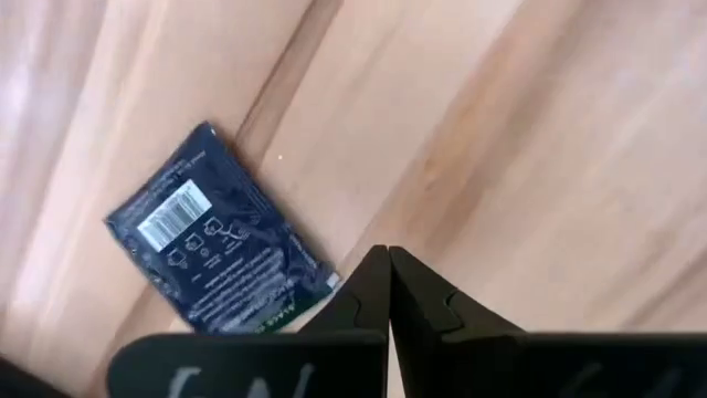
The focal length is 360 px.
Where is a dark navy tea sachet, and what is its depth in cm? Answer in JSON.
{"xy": [215, 239], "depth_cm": 12.9}
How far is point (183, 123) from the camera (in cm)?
12.2
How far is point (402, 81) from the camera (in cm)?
10.9
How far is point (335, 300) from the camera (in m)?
0.071
